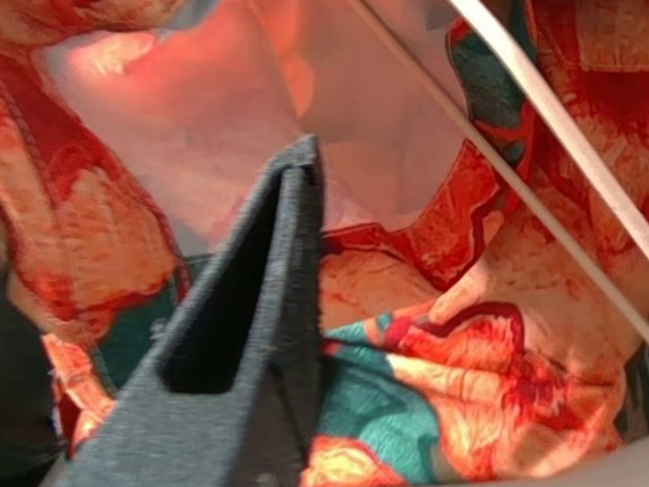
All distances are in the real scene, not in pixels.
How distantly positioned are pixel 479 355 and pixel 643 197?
7.9cm

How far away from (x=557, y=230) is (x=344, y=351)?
101mm

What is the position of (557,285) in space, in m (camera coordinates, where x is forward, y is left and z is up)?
(0.233, -0.074, -0.014)

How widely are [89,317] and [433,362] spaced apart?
4.93 inches

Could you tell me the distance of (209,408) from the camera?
0.078 m

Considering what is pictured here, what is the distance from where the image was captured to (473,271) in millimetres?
251

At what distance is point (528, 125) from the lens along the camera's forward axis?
0.737 ft

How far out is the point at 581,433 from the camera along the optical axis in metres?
0.231

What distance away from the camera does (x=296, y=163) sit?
11.5cm

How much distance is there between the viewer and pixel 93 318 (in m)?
0.179

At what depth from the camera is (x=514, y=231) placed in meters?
0.241

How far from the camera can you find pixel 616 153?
0.206 metres

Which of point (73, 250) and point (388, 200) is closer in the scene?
point (73, 250)

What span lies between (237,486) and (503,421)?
0.189 meters

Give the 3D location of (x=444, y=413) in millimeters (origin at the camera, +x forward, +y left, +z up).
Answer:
(266, -43, -60)

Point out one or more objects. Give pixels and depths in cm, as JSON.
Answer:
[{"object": "shirt", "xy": [627, 72], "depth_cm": 21.0}]

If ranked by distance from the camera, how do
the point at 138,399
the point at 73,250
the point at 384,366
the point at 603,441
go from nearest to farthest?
1. the point at 138,399
2. the point at 73,250
3. the point at 603,441
4. the point at 384,366

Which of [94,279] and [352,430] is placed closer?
[94,279]
